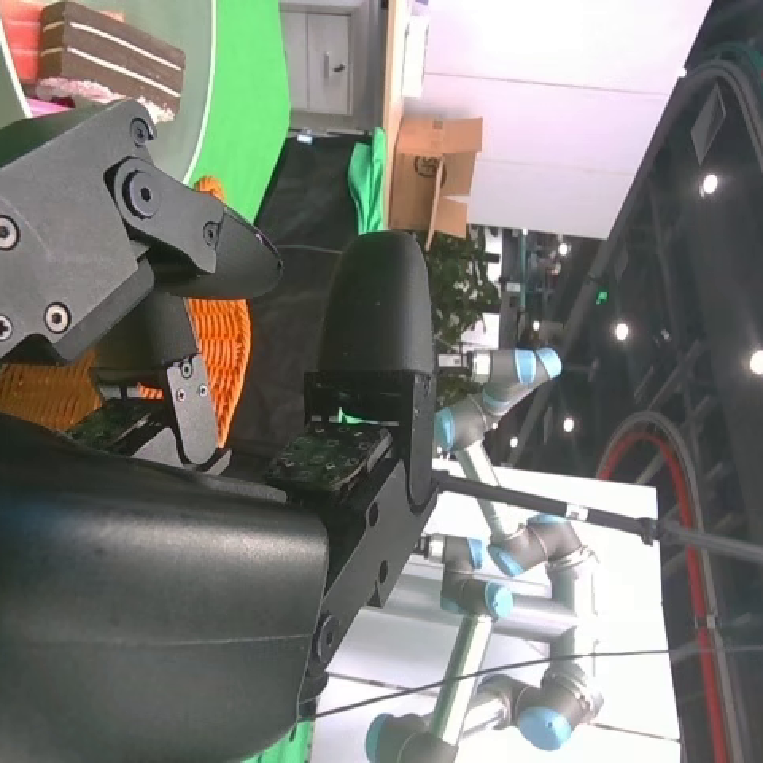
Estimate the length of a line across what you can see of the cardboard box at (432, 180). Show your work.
Real span ≈ 46.4 cm
Edge pixels: (424, 230), (442, 120)
Apparent span = √((442 − 424)² + (230 − 120)²) = 111 px
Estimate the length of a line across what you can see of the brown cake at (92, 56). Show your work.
Real span ≈ 6.9 cm
Edge pixels: (40, 45), (182, 76)
Apparent span = √((182 − 40)² + (76 − 45)²) = 145 px
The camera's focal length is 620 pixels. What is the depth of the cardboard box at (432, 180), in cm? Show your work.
Depth = focal length × real span / apparent span = 620 × 46.4 / 111 = 259.2 cm
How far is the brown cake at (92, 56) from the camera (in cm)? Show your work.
Depth = focal length × real span / apparent span = 620 × 6.9 / 145 = 29.5 cm
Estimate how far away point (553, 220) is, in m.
3.07
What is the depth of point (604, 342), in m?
6.20
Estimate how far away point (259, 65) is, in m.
0.73
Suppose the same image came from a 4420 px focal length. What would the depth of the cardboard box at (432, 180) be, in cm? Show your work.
Depth = focal length × real span / apparent span = 4420 × 46.4 / 111 = 1847.6 cm
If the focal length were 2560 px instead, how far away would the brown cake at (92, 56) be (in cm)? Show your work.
Depth = focal length × real span / apparent span = 2560 × 6.9 / 145 = 121.8 cm
